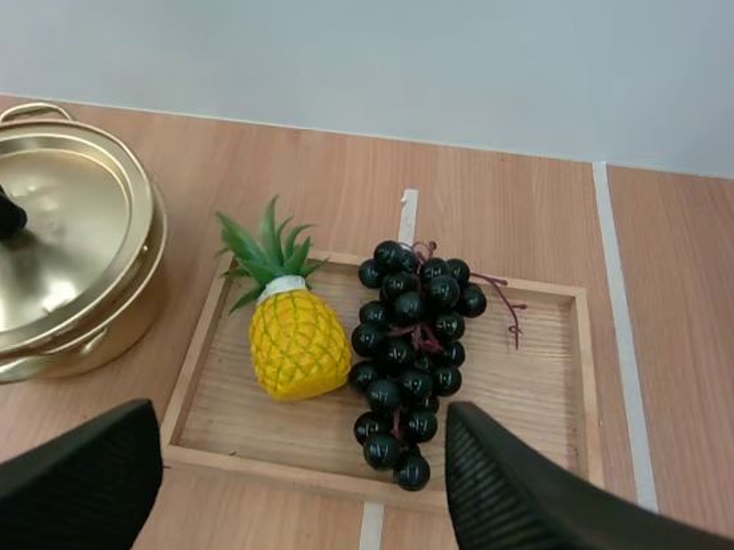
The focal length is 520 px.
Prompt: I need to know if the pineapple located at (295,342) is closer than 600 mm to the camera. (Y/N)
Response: Y.

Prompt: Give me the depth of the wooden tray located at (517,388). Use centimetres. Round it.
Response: 34 cm, roughly.

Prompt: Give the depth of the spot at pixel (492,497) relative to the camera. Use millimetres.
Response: About 85 mm from the camera.

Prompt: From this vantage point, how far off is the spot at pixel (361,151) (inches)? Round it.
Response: Estimated at 18 in.

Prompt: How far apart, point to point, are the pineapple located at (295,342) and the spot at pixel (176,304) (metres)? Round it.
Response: About 0.13 m, straight-line.

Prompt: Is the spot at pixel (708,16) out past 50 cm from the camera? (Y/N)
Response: N.

